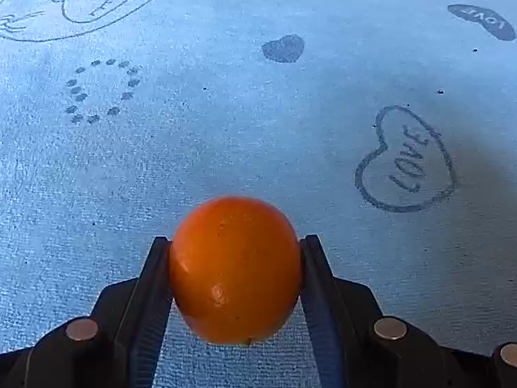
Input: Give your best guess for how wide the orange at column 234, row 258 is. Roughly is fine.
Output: 3 cm.
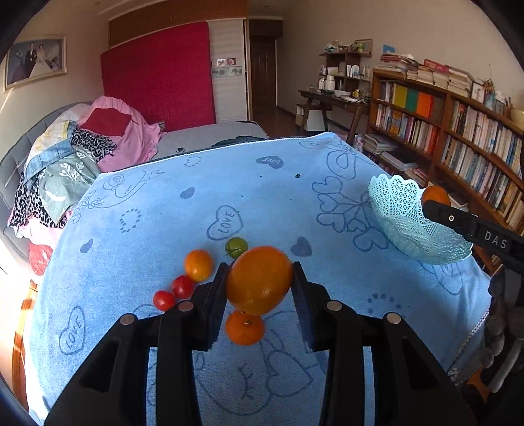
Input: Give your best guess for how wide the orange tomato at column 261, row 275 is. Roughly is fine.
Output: 3 cm.
